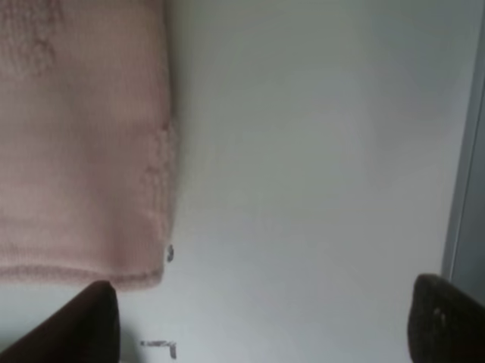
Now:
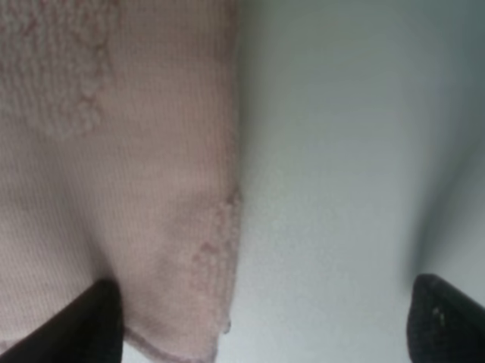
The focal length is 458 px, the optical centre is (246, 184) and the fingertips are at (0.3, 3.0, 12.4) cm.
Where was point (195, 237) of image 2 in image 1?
[140, 161]
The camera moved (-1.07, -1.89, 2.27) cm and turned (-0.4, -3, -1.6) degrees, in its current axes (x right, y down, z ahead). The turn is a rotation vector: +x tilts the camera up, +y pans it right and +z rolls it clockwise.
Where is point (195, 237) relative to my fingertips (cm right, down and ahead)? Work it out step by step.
Match in image 1: (140, 161)
Lens distortion: small
Without the rotation = (140, 161) rotated by (0.4, 3, 1.6) degrees = (166, 155)
Shift in y = 155 - 237 = -82 px
Pixels from centre = 155 - 184 = -29 px
Depth = (focal length * move down - pixels from centre * move ahead) / shift = (458 * (-1.89) - (-29) * 2.27) / (-82) = (-865.62 - (-65.83)) / (-82) = -799.79 / (-82) = 9.8 cm
Right of the camera = (x - centre x) * depth / focal length = (195 - 246) * 9.8 / 458 = -1.1 cm
Down from the camera = (y - centre y) * depth / focal length = (237 - 184) * 9.8 / 458 = 1.1 cm
Offset = (right, down, depth) - fingertips = (-1.1, 1.1, 9.8) - (0.3, 3.0, 12.4) = (-1.4, -1.9, -2.6) cm
Between the fingers? no
